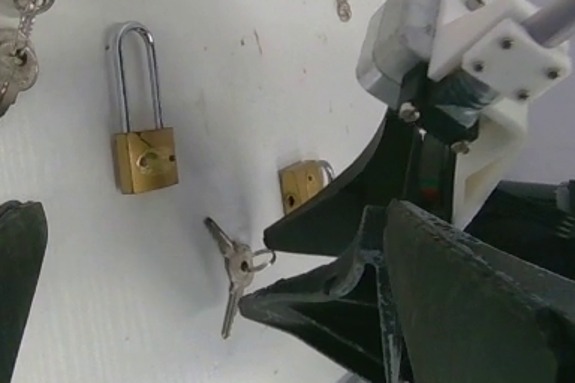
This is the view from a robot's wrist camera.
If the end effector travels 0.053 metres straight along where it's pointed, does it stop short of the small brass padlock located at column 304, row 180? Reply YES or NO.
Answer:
YES
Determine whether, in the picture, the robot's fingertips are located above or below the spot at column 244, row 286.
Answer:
Above
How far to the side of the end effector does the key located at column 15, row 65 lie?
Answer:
0.070 metres left
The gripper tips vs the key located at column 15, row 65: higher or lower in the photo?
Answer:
Lower
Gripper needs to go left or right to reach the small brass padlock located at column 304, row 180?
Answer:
Right
